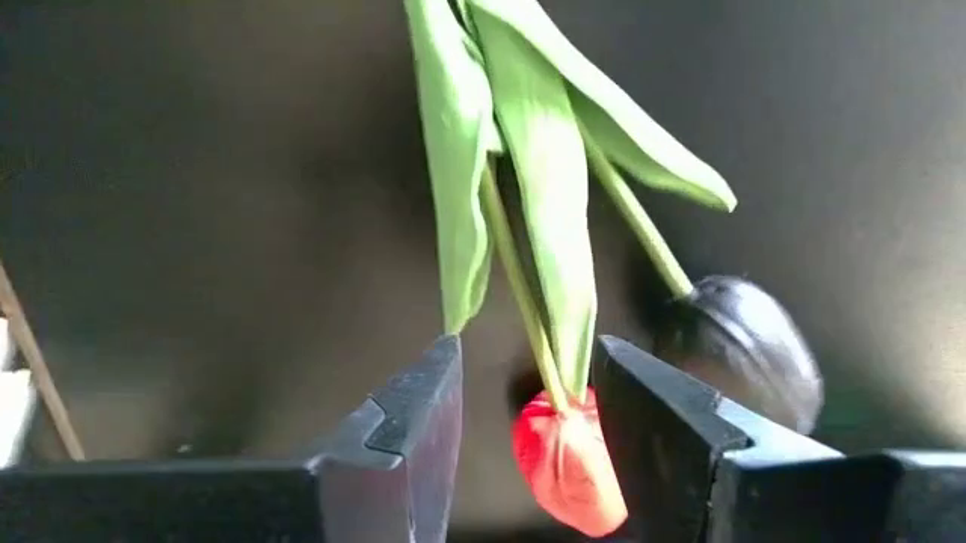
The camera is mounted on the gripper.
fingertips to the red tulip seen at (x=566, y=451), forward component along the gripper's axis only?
8 millimeters
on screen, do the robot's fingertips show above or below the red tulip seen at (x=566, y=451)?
above
